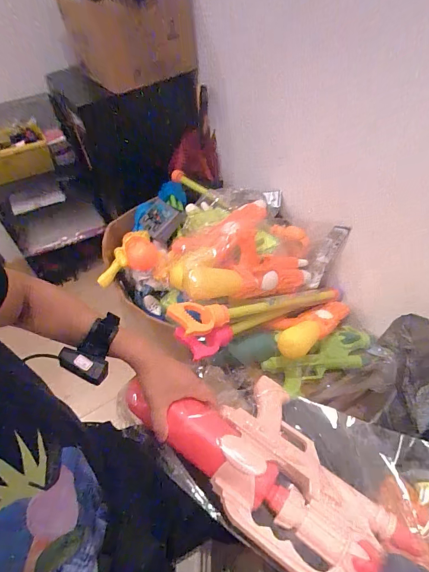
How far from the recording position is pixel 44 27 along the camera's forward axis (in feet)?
3.499

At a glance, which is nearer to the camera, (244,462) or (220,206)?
(244,462)

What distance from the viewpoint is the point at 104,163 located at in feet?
4.407

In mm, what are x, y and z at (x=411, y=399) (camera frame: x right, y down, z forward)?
(373, 215, 606)

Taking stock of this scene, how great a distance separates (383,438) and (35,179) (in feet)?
4.876

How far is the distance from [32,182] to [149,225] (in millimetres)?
681

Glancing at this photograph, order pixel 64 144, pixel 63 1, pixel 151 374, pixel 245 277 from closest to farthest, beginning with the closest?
pixel 151 374 < pixel 245 277 < pixel 63 1 < pixel 64 144

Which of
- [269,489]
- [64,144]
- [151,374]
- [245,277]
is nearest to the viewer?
[269,489]

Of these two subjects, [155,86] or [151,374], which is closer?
[151,374]

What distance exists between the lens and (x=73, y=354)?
1.488ft

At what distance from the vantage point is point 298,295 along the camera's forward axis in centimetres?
87.4

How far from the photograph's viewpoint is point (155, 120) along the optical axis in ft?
3.806

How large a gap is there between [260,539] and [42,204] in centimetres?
144.4

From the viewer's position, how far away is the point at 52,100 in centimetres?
120.8

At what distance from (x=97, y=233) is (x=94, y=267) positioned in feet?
0.524

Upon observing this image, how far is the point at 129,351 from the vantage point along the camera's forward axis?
0.479 m

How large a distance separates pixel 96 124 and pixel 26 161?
0.334 meters

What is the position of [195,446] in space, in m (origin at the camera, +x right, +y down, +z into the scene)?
(-0.027, 0.226, 0.441)

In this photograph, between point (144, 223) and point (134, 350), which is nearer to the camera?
point (134, 350)

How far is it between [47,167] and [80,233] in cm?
29.4

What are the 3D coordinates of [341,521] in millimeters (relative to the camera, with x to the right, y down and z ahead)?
(162, 302, 402)

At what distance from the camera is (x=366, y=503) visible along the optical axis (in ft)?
1.404

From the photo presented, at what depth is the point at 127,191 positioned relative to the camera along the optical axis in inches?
56.35
